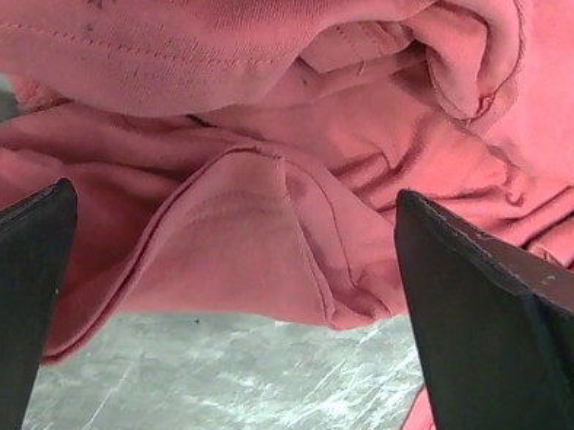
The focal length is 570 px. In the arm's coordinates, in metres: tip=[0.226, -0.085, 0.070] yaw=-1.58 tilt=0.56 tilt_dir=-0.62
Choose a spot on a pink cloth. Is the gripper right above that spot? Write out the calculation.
Pink cloth: pixel (273, 3)
Going straight down, the gripper lands at: (213, 166)
Offset right in the picture ~ 0.012 m
Offset up in the picture ~ 0.050 m
Picture right, in the arm's axes = (cos(yaw), sin(yaw)) = (cos(-1.58), sin(-1.58)) = (-0.009, -1.000)
Picture up, in the arm's axes = (-sin(yaw), cos(yaw)) = (1.000, -0.009)
Move = offset right * picture right + offset up * picture up = 0.012 * (-0.009, -1.000) + 0.050 * (1.000, -0.009) = (0.050, -0.012) m
New position = tip + move = (0.226, -0.085) + (0.050, -0.012) = (0.276, -0.097) m
Length of the move = sqrt(0.050**2 + (-0.012)**2) = 0.051 m
Lined up (within 0.02 m)? 0.051 >= 0.02, so no
